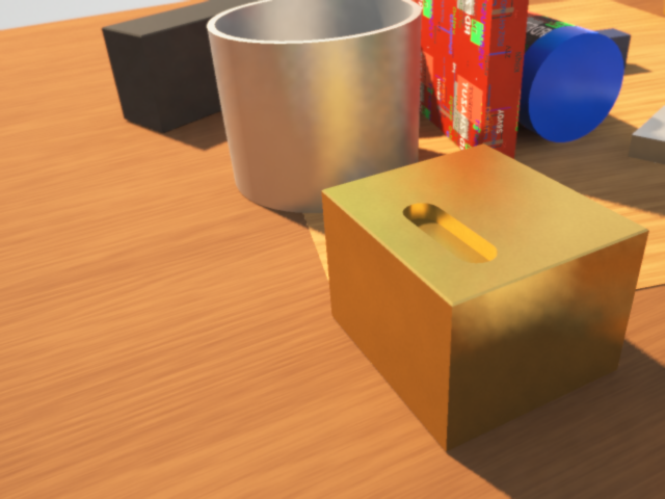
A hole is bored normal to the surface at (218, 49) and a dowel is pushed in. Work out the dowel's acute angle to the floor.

1°

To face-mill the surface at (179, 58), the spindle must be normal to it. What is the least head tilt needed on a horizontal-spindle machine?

0°

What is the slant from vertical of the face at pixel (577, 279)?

0°

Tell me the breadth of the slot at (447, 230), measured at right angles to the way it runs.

11 millimetres

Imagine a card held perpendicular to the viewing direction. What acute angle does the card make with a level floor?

58°

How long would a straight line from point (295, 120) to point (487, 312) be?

134 millimetres

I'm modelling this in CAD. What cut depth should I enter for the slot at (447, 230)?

5 millimetres

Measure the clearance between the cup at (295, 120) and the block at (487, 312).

59 millimetres

